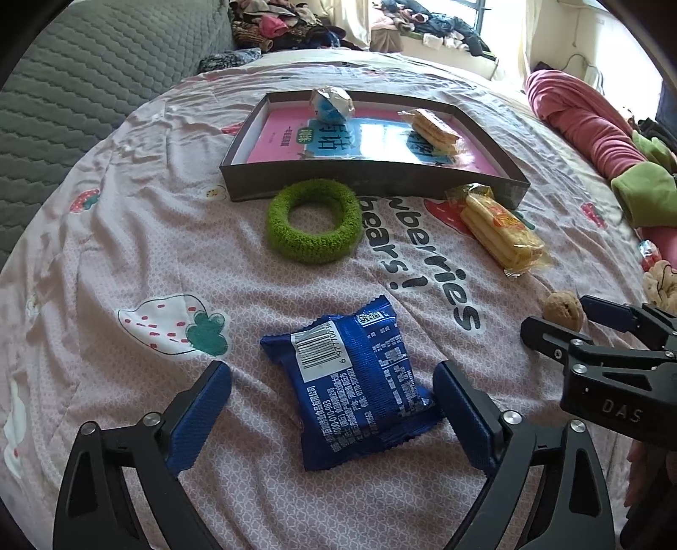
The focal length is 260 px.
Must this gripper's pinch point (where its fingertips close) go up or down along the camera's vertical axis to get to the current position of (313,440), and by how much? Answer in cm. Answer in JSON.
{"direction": "down", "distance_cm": 2.9}

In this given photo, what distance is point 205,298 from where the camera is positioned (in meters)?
0.148

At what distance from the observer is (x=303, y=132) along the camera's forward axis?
0.926 feet

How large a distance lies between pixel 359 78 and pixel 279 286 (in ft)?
1.792

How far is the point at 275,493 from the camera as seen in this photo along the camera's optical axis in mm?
90

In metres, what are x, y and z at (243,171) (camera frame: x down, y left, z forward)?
(-0.100, 0.077, 0.194)

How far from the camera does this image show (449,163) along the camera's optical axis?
25.4cm

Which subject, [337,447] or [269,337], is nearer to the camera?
[337,447]

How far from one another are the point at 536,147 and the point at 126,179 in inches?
27.16

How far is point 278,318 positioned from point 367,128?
0.278 metres

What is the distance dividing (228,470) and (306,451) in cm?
4.1

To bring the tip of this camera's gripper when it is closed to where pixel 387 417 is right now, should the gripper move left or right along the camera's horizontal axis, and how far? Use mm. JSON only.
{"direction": "right", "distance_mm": 23}

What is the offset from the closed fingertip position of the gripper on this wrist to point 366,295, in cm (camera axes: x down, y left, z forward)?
(-3.1, -1.9, 2.2)

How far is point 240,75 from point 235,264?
2.229 feet

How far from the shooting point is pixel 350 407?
0.332 ft

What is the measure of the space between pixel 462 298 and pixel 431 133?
0.743ft

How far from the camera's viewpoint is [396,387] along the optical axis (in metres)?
0.104

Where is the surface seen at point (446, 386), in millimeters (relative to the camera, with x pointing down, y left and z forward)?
(39, -46, 95)

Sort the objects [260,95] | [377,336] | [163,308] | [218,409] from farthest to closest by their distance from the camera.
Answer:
[260,95]
[163,308]
[377,336]
[218,409]

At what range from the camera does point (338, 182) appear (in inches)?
7.79

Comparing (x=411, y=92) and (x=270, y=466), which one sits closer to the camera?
(x=270, y=466)

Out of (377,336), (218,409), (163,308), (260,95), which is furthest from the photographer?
(260,95)

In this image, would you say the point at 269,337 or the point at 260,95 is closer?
the point at 269,337

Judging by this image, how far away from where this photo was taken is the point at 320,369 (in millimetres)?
109

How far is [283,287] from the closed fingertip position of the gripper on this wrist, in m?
0.054

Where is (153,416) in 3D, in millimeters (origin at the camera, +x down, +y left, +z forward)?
(41, 59, 63)

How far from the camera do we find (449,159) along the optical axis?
0.853 feet
